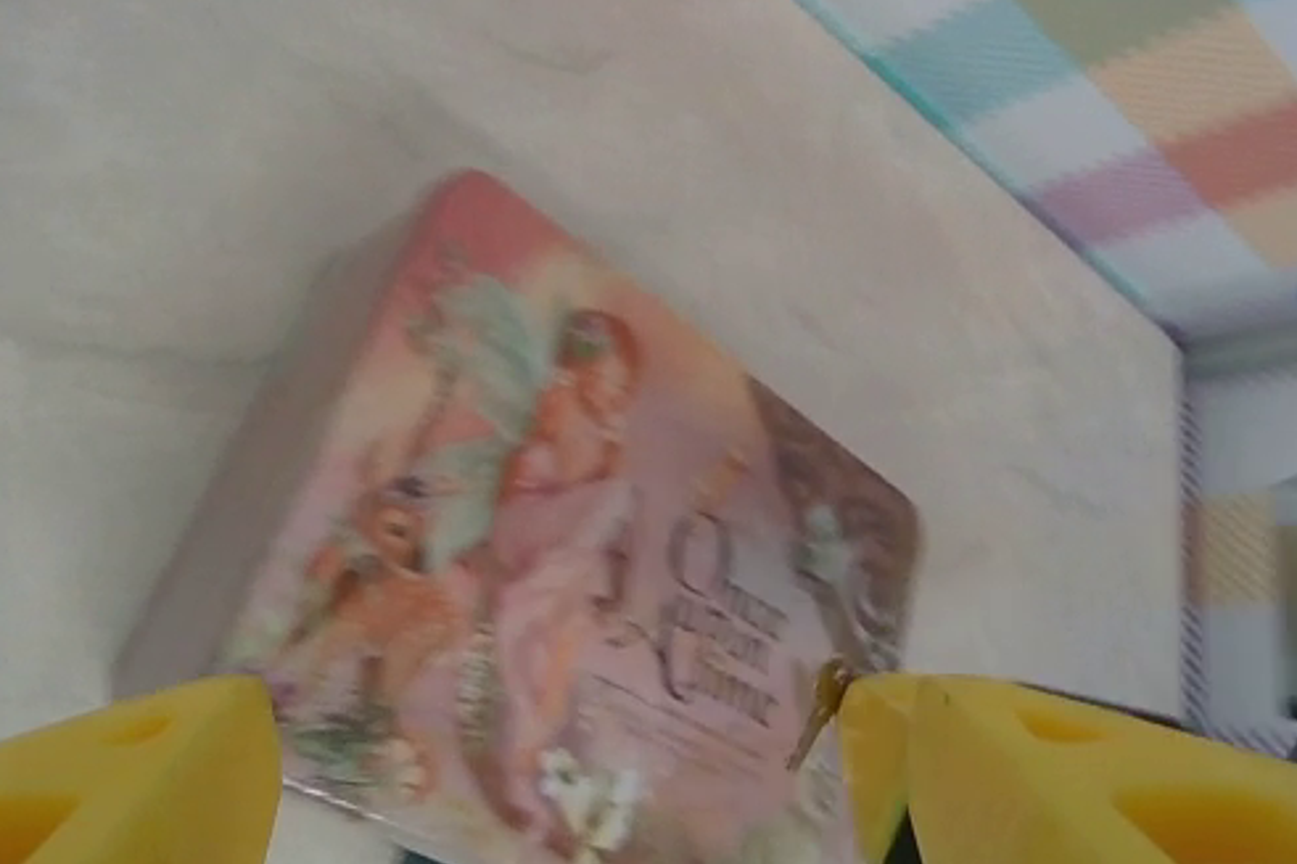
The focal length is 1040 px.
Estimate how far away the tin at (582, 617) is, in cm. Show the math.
Physical size ≈ 18.1 cm
Opposite edges: (454, 863), (722, 353)
Apparent size = √((722 − 454)² + (863 − 353)²) = 576 px
Depth = focal length × physical size ÷ apparent size = 1040 × 18.1 ÷ 576 = 32.7 cm
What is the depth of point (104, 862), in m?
0.063
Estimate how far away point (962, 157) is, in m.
0.669
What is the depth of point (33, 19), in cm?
32.7
